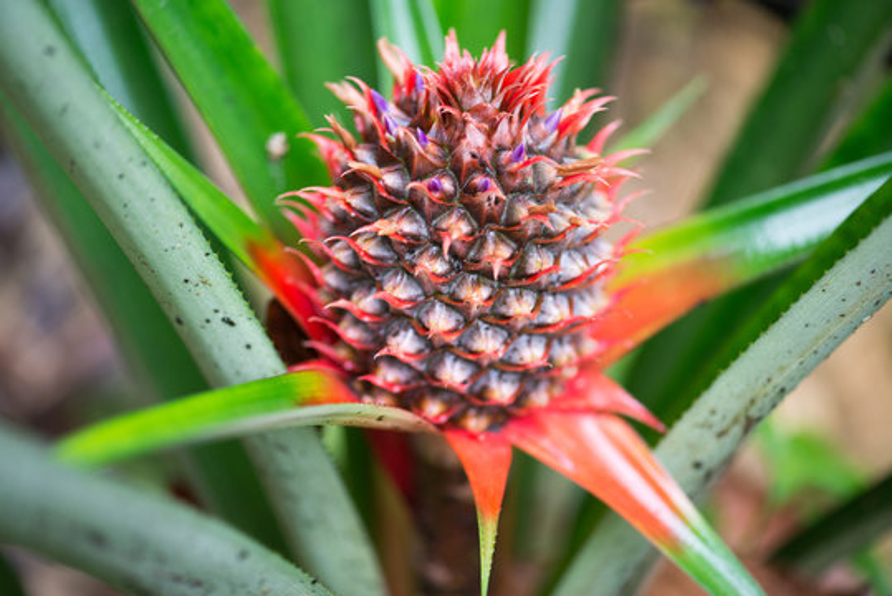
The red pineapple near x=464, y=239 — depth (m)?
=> 0.279 m
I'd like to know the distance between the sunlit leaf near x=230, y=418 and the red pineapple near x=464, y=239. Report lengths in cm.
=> 9.4 cm
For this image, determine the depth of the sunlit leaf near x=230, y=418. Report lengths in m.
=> 0.214 m
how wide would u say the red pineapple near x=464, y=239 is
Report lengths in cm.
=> 9.6 cm
